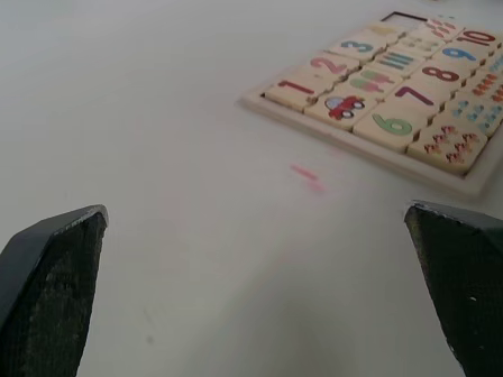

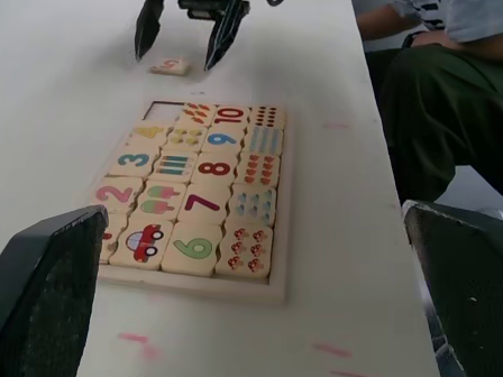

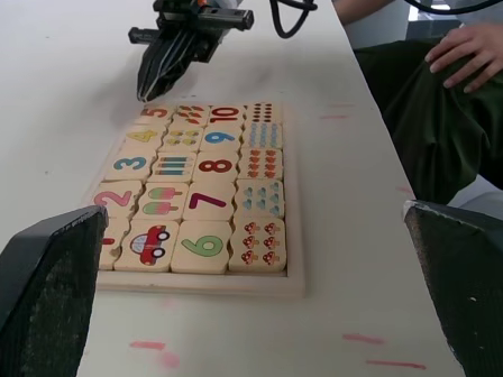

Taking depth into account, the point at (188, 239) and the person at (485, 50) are seventy-two centimetres apart.
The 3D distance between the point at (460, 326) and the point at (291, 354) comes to eleven centimetres.
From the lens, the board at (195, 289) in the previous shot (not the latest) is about twenty-two centimetres away.
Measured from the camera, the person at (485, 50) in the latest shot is seventy-five centimetres away.
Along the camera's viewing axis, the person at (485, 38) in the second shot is eighty-four centimetres out.
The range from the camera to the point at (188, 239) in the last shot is twenty-three centimetres.
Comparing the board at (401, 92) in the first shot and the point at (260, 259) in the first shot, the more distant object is the board at (401, 92) in the first shot.
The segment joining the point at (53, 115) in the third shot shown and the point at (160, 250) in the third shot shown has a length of twenty centimetres.
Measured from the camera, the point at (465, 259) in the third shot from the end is eight centimetres away.
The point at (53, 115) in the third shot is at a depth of thirty-six centimetres.
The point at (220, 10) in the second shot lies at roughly forty-three centimetres from the camera.
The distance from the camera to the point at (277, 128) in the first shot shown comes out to twenty-three centimetres.
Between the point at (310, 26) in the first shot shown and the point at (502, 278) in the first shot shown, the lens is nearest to the point at (502, 278) in the first shot shown.
